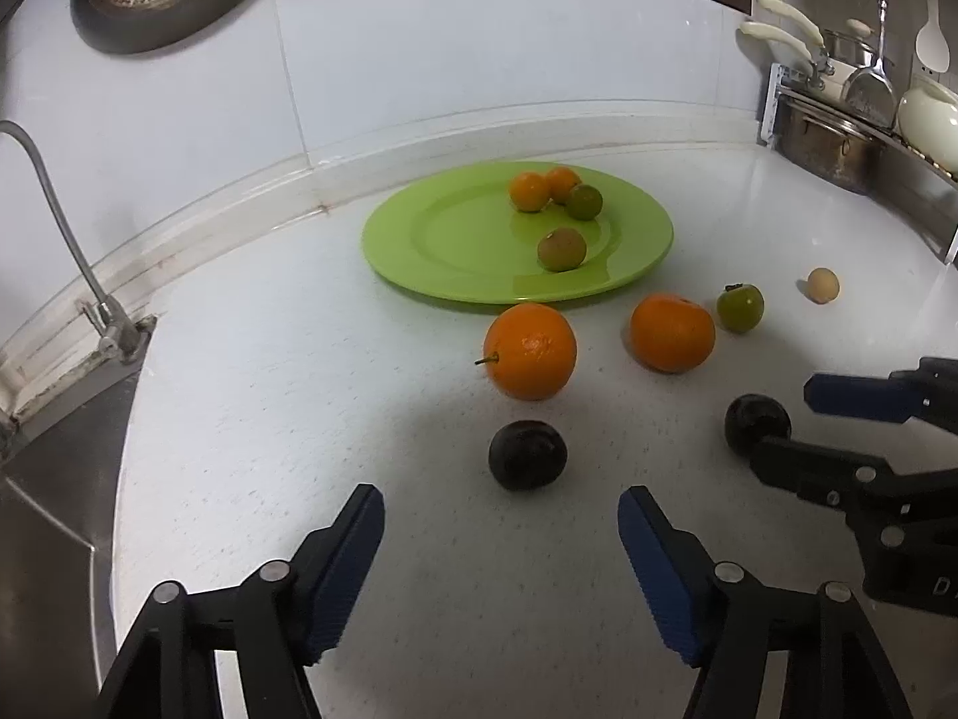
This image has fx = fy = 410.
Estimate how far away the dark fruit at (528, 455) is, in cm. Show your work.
Actual span ≈ 2.8 cm
Edges: (487, 455), (567, 455)
Span in the image = 567 − 487 = 80 px
Distance = focal length × actual span / span in the image = 410 × 2.8 / 80 = 14.3 cm
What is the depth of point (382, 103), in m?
0.313
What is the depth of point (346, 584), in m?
0.078
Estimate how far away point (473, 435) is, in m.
0.170
